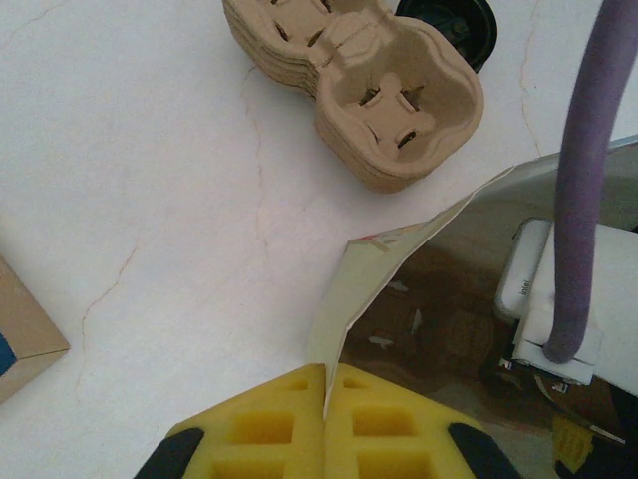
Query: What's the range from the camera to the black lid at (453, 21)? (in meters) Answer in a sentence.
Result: The camera sees the black lid at (453, 21) at a depth of 0.348 m.
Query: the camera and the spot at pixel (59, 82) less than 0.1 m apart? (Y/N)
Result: N
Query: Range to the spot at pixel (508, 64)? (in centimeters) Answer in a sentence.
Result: Measured from the camera, the spot at pixel (508, 64) is 37.7 cm away.
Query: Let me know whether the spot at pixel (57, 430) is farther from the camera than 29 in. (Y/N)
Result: N
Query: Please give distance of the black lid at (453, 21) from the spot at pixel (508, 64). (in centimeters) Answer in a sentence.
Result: Going straight from the black lid at (453, 21) to the spot at pixel (508, 64) covers 7.5 cm.
